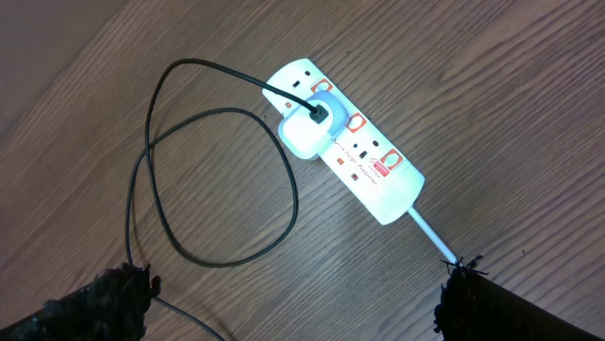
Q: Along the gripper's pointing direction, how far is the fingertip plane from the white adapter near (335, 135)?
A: Around 0.225 m to go.
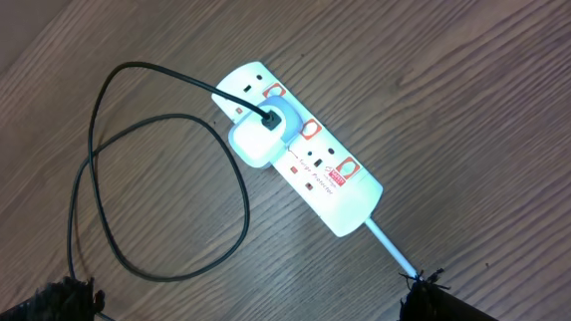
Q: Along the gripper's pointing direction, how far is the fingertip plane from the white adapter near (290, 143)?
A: Around 0.228 m to go.
